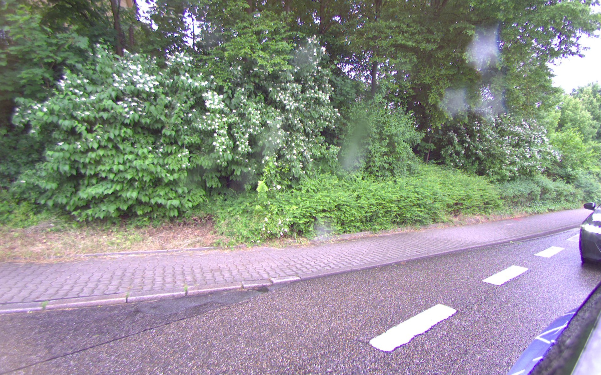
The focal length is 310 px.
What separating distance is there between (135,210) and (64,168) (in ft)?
4.75

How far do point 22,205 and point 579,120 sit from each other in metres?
41.8

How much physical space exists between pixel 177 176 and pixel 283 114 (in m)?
2.82

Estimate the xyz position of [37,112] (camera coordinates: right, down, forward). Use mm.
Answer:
(-4387, -1169, 5271)

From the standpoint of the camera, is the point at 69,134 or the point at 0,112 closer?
the point at 69,134

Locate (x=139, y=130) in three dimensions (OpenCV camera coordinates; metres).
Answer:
(-3.09, -1.01, 6.11)

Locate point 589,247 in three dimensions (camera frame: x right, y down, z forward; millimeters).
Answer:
(5433, 1136, 5752)

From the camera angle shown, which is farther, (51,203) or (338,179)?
(338,179)

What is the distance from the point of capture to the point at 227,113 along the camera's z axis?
22.6 feet

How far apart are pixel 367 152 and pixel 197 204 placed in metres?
5.02

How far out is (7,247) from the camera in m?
5.35

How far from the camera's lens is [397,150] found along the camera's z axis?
918 centimetres

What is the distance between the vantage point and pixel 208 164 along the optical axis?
6.54 metres

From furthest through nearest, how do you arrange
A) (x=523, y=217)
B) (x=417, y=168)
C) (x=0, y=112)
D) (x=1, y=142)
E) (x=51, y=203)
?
(x=523, y=217) > (x=417, y=168) > (x=0, y=112) > (x=1, y=142) > (x=51, y=203)

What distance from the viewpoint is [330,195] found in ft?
24.7

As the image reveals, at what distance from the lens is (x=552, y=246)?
24.3ft

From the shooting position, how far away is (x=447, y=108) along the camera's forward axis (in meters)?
10.6

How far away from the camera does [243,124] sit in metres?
6.84

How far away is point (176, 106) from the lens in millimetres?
6208

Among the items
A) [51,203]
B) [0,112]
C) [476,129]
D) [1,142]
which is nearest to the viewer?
[51,203]

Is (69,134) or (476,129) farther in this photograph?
(476,129)

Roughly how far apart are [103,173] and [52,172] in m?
0.92

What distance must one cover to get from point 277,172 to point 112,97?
3.74 metres
